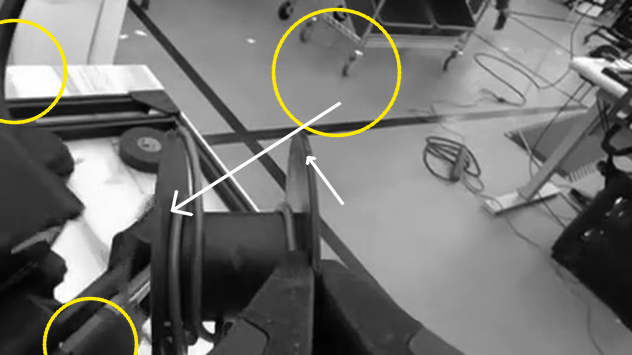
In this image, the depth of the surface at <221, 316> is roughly 0.13 m.
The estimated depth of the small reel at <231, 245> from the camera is 0.12 m.
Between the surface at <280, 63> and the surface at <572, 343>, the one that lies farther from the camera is the surface at <280, 63>.
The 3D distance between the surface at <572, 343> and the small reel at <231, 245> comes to 2.23 m.
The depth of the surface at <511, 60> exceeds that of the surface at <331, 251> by 2.67 m.
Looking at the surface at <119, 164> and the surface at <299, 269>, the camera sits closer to the surface at <299, 269>.
